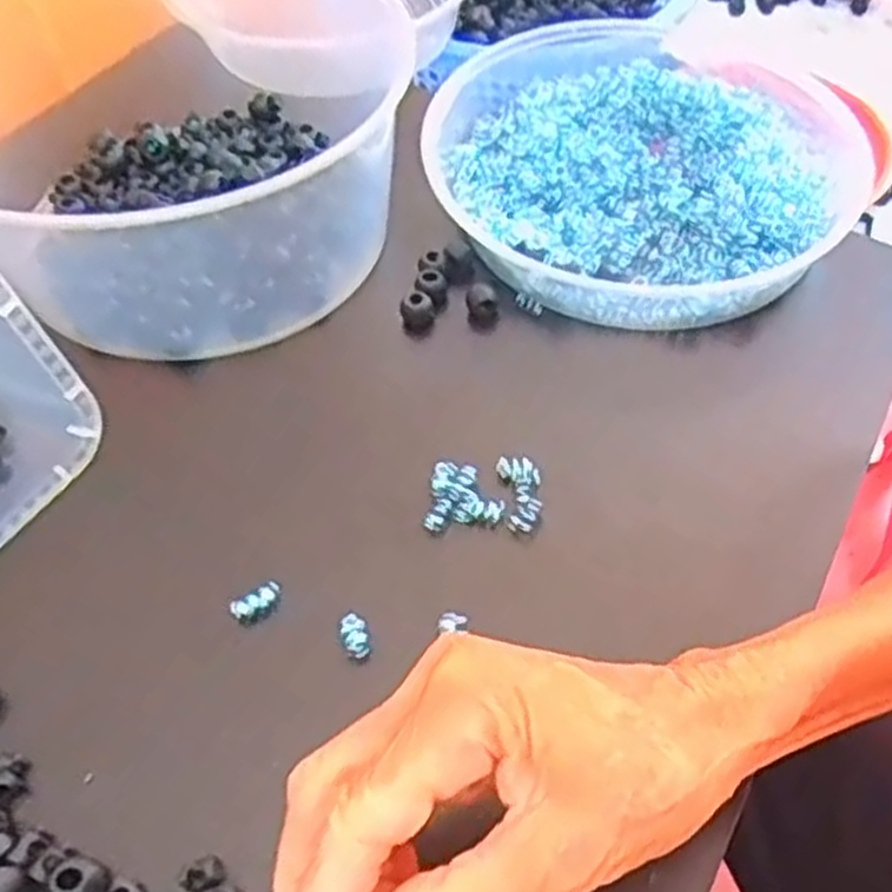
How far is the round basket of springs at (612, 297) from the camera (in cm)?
48.6
